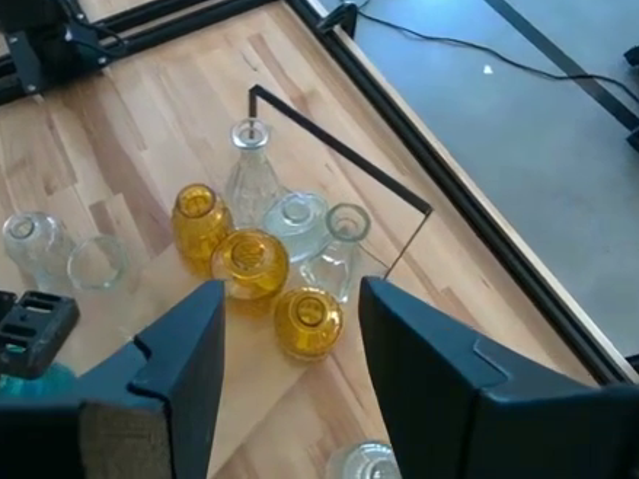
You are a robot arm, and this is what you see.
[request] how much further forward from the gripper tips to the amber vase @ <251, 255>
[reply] About 0.285 m, forward only.
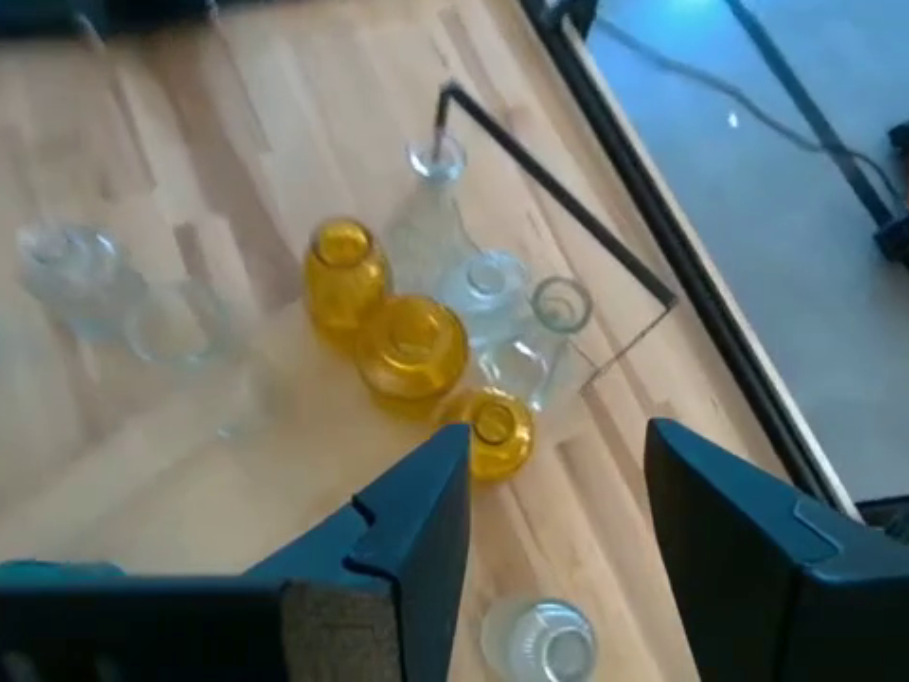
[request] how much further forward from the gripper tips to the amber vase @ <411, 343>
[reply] About 0.251 m, forward only.
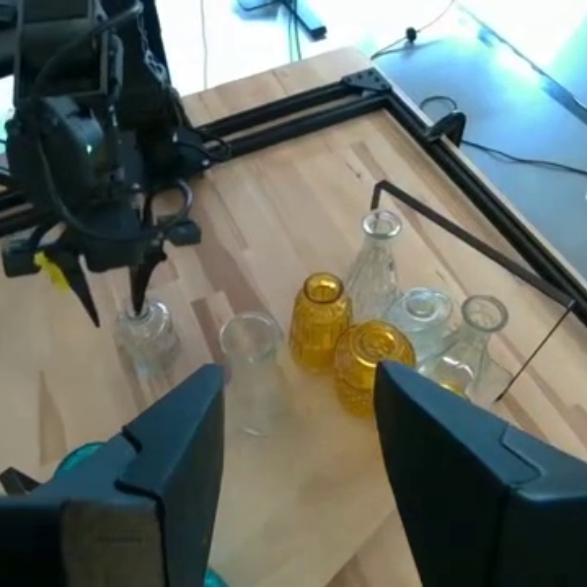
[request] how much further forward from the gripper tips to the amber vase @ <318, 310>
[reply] About 0.348 m, forward only.
